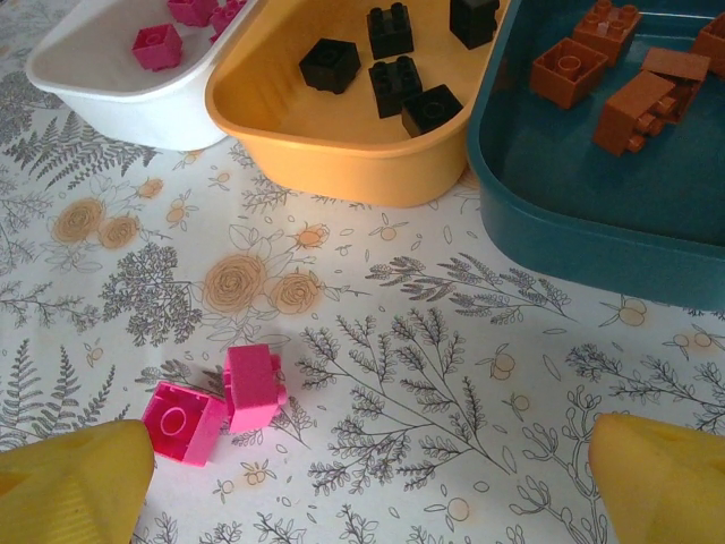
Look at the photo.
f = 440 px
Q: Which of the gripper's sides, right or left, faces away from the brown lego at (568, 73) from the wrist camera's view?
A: left
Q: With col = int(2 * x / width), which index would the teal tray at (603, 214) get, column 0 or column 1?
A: column 1
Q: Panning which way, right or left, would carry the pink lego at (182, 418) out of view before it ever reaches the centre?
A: right
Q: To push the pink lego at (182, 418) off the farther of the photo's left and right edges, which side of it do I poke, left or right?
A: left
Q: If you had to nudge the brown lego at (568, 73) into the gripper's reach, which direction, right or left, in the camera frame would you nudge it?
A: left
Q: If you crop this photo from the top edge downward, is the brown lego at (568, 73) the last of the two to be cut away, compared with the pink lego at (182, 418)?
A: no
